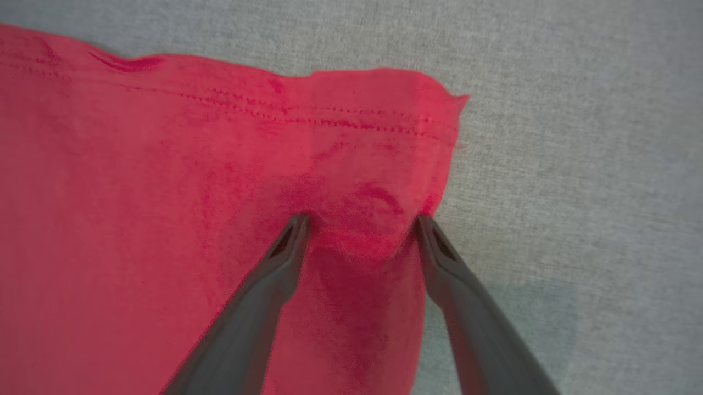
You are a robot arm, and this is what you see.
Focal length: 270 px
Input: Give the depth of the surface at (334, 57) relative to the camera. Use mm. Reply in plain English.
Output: Relative to the camera, the surface at (334, 57) sits at a depth of 111 mm.
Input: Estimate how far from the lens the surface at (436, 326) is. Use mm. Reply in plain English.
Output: The scene depth at the surface at (436, 326) is 114 mm.
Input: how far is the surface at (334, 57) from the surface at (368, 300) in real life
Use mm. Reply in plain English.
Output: The surface at (368, 300) and the surface at (334, 57) sit about 102 mm from each other.
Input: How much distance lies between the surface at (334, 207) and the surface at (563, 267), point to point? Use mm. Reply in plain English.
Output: Going straight from the surface at (334, 207) to the surface at (563, 267) covers 99 mm.
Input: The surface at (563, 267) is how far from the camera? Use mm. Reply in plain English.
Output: From the lens, the surface at (563, 267) is about 110 mm away.
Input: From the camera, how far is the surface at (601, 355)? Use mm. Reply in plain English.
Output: The distance between the lens and the surface at (601, 355) is 113 mm.
